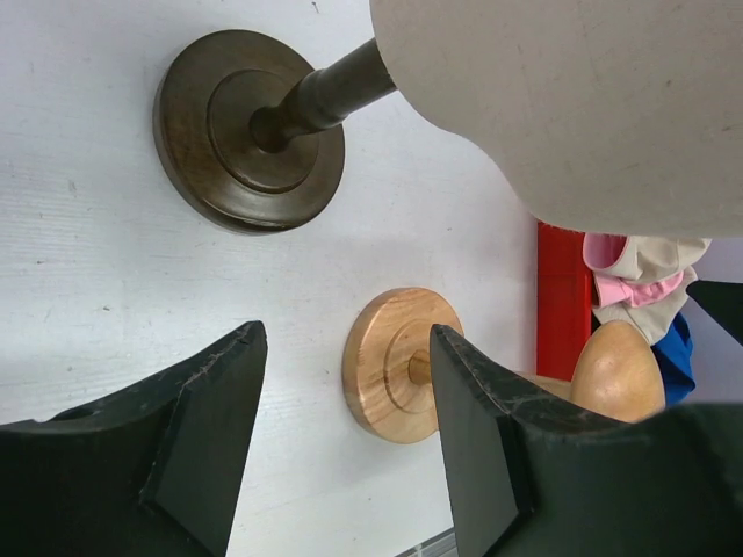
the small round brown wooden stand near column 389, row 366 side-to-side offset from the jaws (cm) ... 2.9 right
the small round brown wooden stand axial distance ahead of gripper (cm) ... 12.9
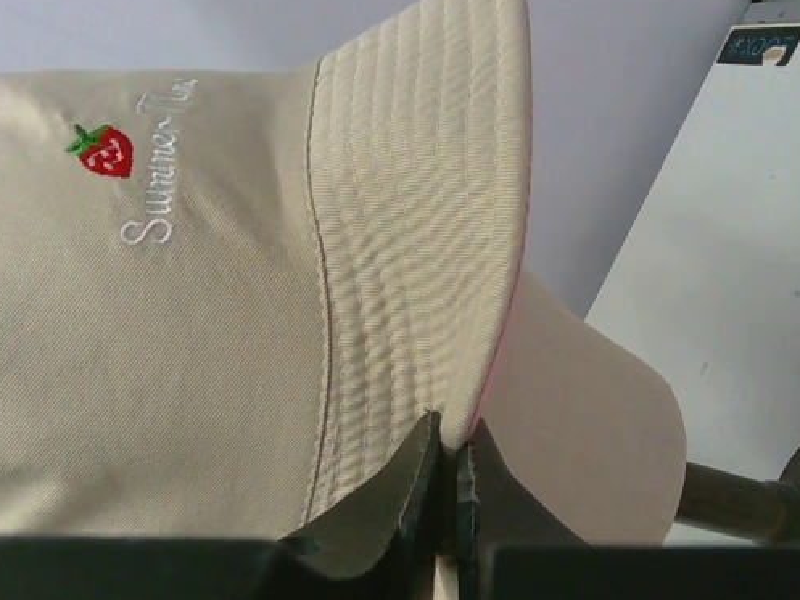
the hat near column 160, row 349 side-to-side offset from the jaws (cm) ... 7.0 left
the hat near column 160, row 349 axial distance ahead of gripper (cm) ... 1.3
